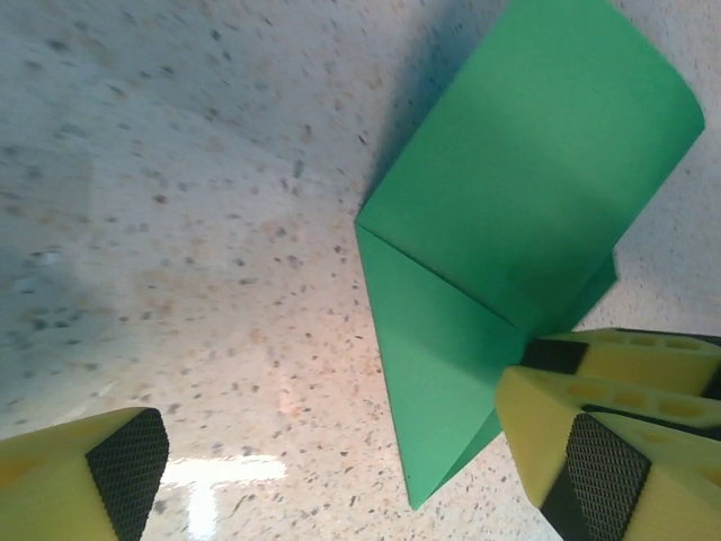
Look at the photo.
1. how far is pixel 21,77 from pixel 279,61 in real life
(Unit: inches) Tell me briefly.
Just about 2.5 inches.
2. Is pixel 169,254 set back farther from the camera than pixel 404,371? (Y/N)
N
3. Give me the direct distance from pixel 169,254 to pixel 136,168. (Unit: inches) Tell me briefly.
I get 0.9 inches.
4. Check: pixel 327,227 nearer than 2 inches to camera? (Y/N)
N
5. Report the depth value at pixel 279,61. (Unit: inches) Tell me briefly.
Looks like 5.0 inches.
